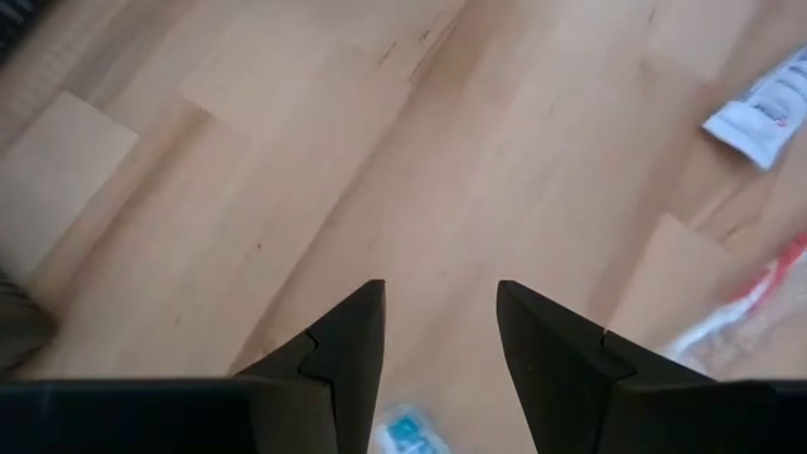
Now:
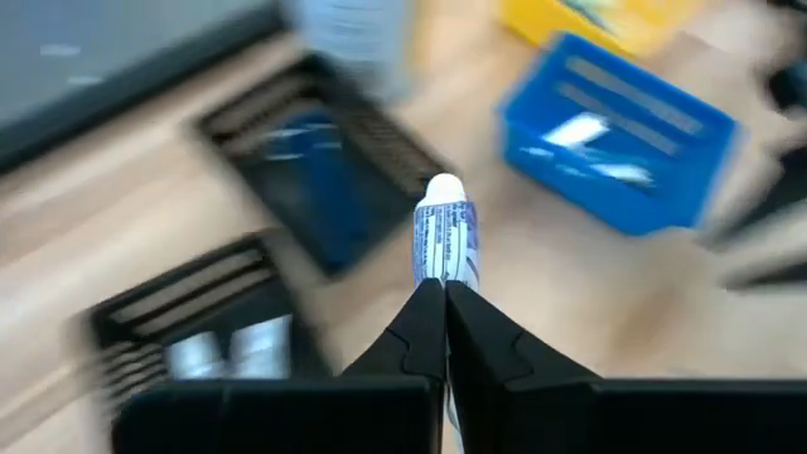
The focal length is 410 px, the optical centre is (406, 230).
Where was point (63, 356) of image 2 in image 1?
out of view
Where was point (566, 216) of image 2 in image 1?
out of view
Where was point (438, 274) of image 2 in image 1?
moved
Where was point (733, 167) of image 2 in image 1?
out of view
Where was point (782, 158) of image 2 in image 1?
out of view
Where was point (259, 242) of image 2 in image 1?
out of view
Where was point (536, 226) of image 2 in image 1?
out of view
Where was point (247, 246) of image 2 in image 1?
out of view
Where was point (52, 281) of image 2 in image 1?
out of view
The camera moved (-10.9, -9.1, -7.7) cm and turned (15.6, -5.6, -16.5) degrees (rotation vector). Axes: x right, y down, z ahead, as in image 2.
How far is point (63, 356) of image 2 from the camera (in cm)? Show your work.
Same point in image 1: out of view, so can't triangulate
Estimated depth ≈ 25.8 cm
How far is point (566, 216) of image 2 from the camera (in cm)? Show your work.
Same point in image 1: out of view, so can't triangulate
Estimated depth ≈ 32.6 cm
